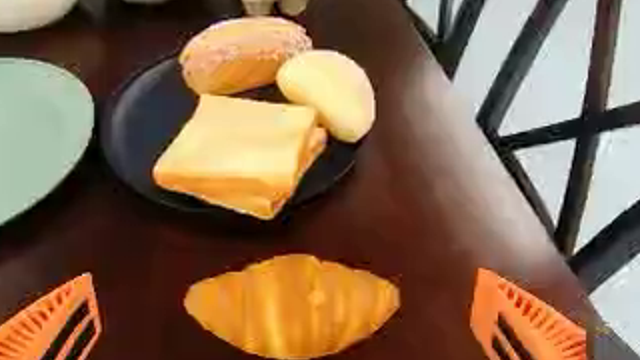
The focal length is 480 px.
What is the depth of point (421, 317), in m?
0.34
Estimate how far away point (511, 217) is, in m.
0.40
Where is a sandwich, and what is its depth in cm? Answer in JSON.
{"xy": [233, 153], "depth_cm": 37.9}
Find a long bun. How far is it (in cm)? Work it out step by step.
Pixel: (241, 53)
Edges: (182, 74), (304, 33)
Size in the image = √((304 − 182)² + (74 − 33)²) = 129 px
Real size ≈ 12.9 cm
Distance = focal length × real size ÷ size in the image = 480 × 12.9 ÷ 129 = 48.0 cm
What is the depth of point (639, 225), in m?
0.50
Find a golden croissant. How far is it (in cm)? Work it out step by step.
Pixel: (295, 307)
Edges: (187, 308), (399, 308)
Size in the image = 399 − 187 = 212 px
Real size ≈ 14.1 cm
Distance = focal length × real size ÷ size in the image = 480 × 14.1 ÷ 212 = 31.9 cm
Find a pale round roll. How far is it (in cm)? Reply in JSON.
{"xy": [335, 93], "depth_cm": 42.8}
